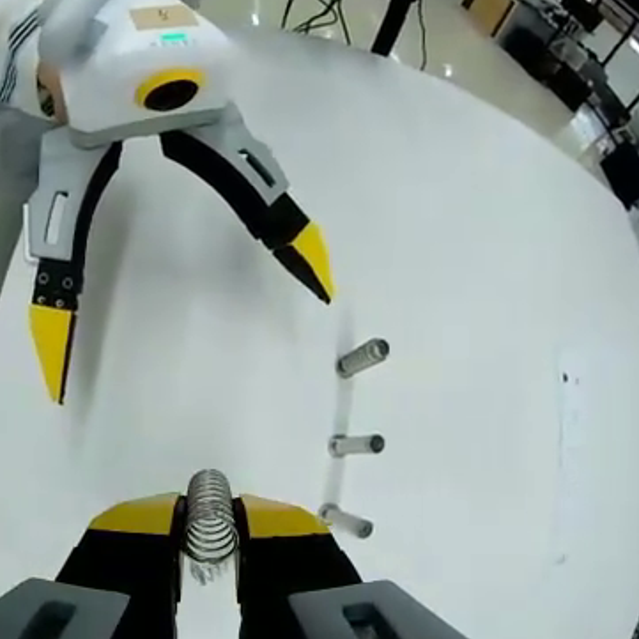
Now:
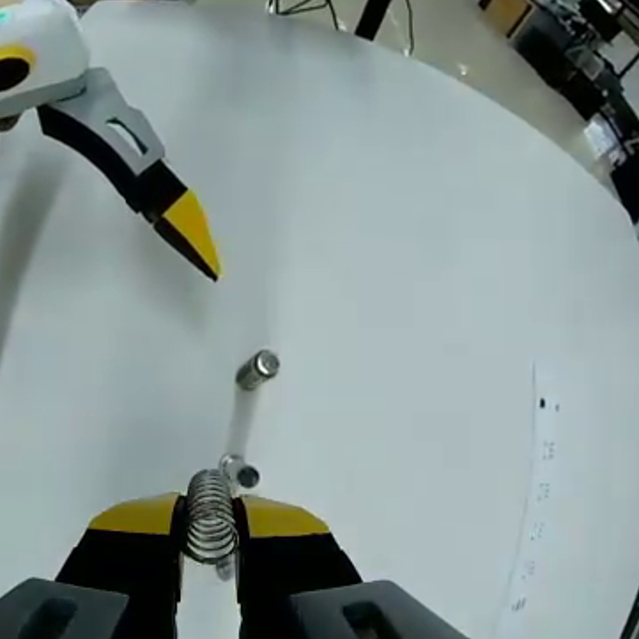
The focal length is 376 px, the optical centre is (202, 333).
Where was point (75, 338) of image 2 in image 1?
[188, 340]
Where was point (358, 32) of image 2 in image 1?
[374, 49]
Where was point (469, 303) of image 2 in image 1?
[501, 293]
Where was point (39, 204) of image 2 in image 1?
[129, 213]
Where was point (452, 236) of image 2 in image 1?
[481, 236]
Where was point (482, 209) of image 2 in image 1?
[501, 211]
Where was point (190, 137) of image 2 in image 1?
hidden
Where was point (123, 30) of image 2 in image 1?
hidden
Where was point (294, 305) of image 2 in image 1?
[372, 301]
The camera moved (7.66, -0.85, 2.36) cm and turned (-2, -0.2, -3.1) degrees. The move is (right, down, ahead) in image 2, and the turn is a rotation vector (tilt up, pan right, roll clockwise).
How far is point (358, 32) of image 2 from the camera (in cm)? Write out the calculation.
Same point in image 1: (374, 49)
Lens distortion: too large to triangulate
Estimated depth ~ 43.3 cm
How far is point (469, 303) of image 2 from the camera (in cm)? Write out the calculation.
Same point in image 1: (501, 293)
Lens distortion: too large to triangulate
Estimated depth ~ 27.4 cm
